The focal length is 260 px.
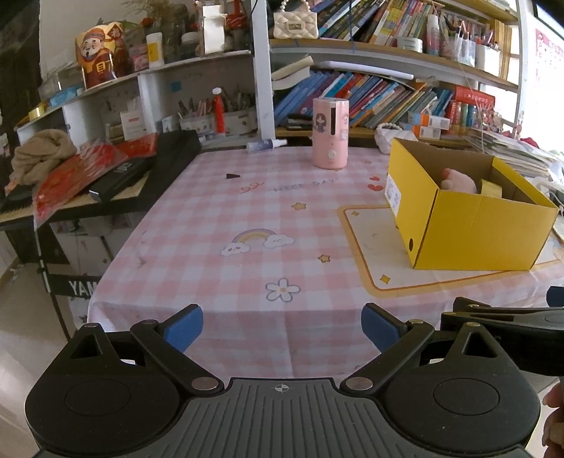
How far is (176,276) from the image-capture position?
330mm

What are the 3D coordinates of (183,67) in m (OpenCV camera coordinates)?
(-0.403, -0.709, 0.833)

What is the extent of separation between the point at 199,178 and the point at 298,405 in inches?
23.79

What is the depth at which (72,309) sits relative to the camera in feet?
3.286

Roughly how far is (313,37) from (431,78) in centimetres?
49.1

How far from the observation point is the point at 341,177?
558 millimetres

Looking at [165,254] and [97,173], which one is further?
[97,173]

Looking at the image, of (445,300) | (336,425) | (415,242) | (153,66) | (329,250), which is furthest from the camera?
(153,66)

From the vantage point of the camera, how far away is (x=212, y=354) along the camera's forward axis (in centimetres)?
32.6

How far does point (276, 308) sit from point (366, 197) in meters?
0.304

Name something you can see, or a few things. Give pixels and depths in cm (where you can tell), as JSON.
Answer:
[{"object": "clear spray bottle", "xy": [266, 144]}, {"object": "table", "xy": [246, 211], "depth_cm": 45.2}, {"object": "pink canister", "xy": [330, 133], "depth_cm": 54.0}]

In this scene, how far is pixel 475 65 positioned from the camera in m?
0.541

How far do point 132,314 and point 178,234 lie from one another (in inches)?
6.16

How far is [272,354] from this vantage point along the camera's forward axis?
1.087 ft

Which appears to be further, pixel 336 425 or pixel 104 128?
pixel 104 128

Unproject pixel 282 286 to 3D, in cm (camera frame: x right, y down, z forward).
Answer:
(-0.1, 5.0, 31.3)

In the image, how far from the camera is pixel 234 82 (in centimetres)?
85.5

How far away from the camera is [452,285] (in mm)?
293
